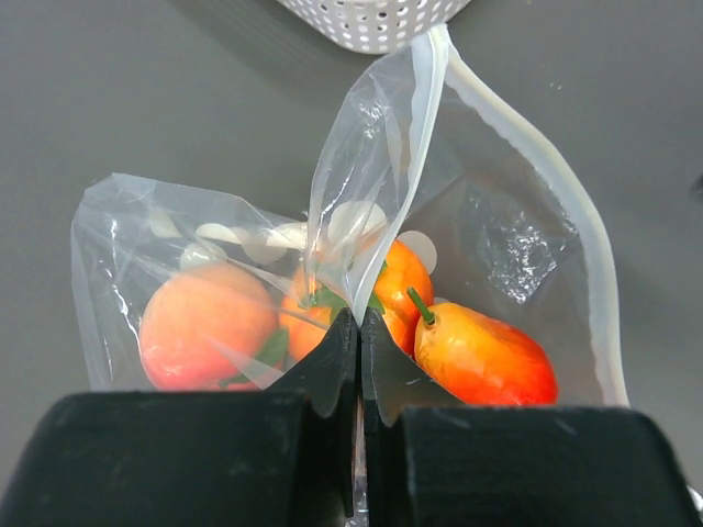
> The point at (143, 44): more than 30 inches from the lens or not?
Nope.
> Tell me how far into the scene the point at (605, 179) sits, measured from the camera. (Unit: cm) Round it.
26 centimetres.
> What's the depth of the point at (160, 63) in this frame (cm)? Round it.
32 centimetres.
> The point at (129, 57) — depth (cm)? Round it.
32 centimetres.
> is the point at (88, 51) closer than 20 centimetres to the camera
Nope.
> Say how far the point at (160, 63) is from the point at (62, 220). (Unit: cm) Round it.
14 centimetres.
